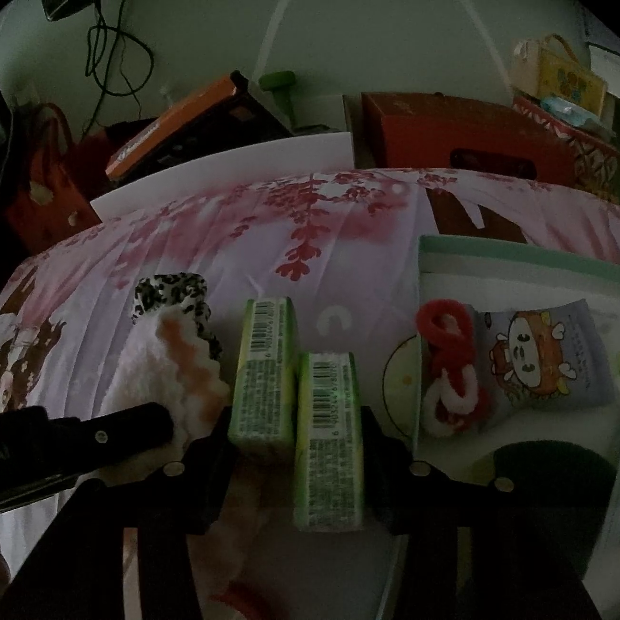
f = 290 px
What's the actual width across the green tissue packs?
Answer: 2.2 cm
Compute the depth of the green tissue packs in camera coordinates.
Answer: 10.3 cm
